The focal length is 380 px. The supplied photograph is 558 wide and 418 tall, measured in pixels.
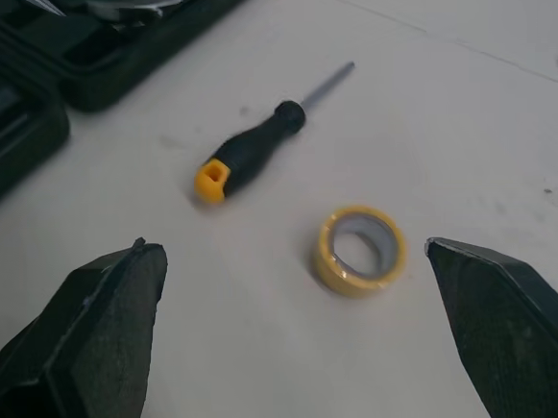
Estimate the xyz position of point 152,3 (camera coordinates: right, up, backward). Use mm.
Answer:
(-81, 132, -239)

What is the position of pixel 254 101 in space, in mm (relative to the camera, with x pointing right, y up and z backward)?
(-16, 72, -253)

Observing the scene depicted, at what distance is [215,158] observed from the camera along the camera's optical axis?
0.196 meters

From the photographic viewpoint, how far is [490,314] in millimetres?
73

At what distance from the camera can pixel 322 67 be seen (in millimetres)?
276

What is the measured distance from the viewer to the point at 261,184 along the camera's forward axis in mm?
222

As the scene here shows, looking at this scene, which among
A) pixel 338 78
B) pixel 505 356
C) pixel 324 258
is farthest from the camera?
pixel 338 78

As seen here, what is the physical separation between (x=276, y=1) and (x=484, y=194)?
22.0 cm

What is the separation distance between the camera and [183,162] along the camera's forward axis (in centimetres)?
22.3

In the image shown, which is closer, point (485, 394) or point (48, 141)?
point (485, 394)

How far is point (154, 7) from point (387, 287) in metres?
0.222

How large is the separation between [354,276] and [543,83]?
0.254m

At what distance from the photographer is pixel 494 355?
7.2 centimetres

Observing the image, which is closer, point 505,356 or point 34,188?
point 505,356

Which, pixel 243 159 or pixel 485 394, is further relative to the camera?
pixel 243 159

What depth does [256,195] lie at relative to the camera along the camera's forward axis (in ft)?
0.715

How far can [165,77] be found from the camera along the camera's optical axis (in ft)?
0.840

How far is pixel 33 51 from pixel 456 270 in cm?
24.6

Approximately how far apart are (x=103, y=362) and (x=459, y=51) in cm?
34.2

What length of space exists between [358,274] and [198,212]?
0.092 m

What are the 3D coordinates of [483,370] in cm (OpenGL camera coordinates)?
(4.1, -3.2, -7.5)

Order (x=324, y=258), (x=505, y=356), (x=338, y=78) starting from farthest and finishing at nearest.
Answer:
(x=338, y=78) → (x=324, y=258) → (x=505, y=356)

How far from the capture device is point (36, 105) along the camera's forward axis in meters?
0.196
